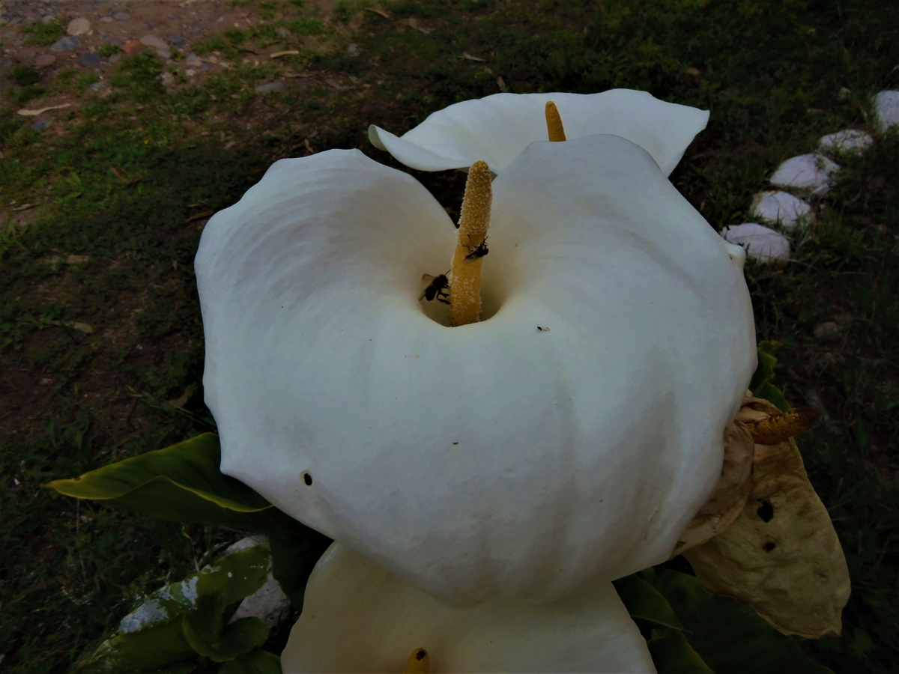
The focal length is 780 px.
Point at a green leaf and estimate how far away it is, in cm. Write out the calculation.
Pixel: (180, 489)
Edge pixels: (44, 485), (306, 529)
Apparent size = √((306 − 44)² + (529 − 485)²) = 266 px
Real size ≈ 9.0 cm
Depth = focal length × real size ÷ apparent size = 780 × 9.0 ÷ 266 = 26.4 cm
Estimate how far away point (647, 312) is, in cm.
20.3
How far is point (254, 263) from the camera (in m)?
0.21
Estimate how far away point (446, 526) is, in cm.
18.6
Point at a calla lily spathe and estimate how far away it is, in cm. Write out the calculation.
Pixel: (482, 391)
Edge pixels: (208, 337), (739, 395)
Apparent size = √((739 − 208)² + (395 − 337)²) = 534 px
Real size ≈ 13.7 cm
Depth = focal length × real size ÷ apparent size = 780 × 13.7 ÷ 534 = 20.0 cm
